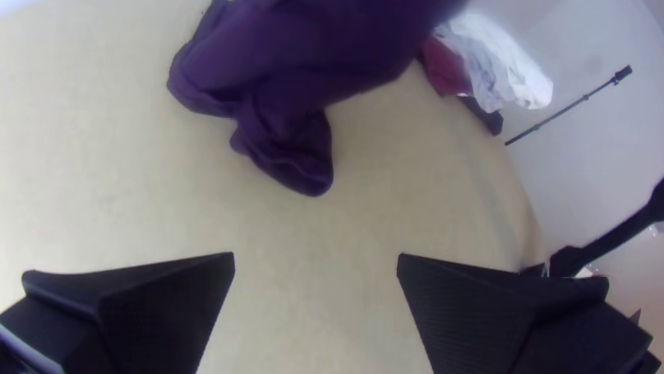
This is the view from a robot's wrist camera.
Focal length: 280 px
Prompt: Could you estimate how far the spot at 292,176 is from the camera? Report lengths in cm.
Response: That's 24.5 cm.

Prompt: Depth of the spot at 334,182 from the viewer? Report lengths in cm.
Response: It's about 28.5 cm away.

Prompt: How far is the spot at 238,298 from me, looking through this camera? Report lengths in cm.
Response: Approximately 19.4 cm.

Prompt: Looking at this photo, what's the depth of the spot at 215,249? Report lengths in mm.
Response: About 198 mm.

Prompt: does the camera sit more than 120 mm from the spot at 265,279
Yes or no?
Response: Yes

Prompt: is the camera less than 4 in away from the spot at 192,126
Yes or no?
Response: No

